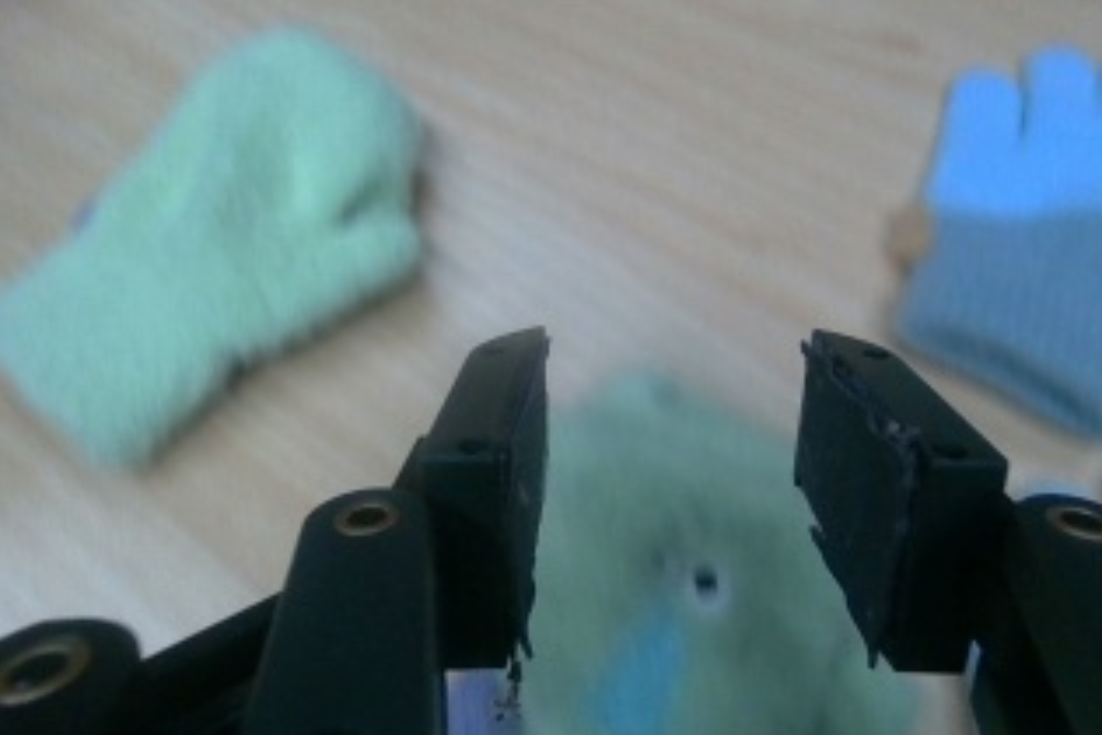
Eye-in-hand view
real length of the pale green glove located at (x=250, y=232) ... 0.110 meters.
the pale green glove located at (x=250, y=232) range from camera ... 0.177 meters.
